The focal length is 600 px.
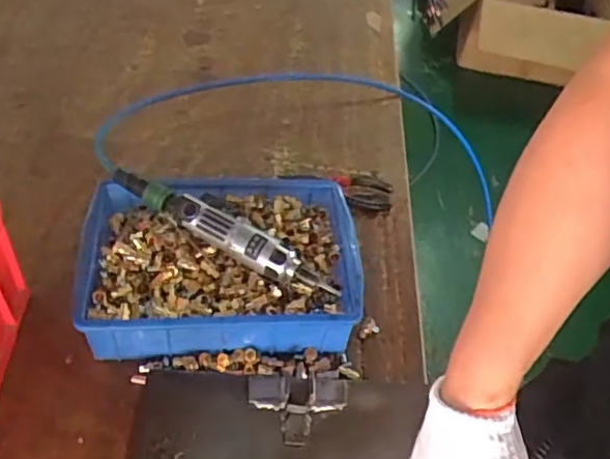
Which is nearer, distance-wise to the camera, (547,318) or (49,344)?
(547,318)

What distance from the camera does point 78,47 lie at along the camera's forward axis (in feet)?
3.29

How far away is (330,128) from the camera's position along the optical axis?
36.88 inches

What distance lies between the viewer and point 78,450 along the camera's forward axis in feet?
1.89

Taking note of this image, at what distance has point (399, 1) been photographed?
195.4 centimetres

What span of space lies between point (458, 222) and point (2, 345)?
1.44m

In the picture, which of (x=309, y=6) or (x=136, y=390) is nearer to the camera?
(x=136, y=390)

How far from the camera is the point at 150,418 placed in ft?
1.92

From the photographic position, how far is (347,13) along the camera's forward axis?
4.052 ft

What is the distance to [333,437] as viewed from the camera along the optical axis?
1.978ft

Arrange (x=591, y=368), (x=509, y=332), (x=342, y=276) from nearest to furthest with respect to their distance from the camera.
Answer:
1. (x=509, y=332)
2. (x=591, y=368)
3. (x=342, y=276)

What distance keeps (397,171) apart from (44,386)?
55.1 cm

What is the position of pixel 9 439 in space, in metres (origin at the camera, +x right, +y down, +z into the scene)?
(-0.291, 0.207, 0.583)

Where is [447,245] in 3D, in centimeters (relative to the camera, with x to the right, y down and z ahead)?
(42.8, 4.7, 182.4)

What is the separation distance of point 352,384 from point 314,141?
1.339ft

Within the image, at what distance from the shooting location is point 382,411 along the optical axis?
0.63 metres

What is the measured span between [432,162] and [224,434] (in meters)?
1.37

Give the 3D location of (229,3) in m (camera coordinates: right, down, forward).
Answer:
(-0.147, -0.439, 1.175)

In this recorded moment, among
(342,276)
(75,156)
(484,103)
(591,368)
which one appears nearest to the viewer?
(591,368)

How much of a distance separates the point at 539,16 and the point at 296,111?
5.433 ft

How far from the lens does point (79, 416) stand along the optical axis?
59.9 centimetres

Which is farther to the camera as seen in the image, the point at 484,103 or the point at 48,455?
the point at 484,103
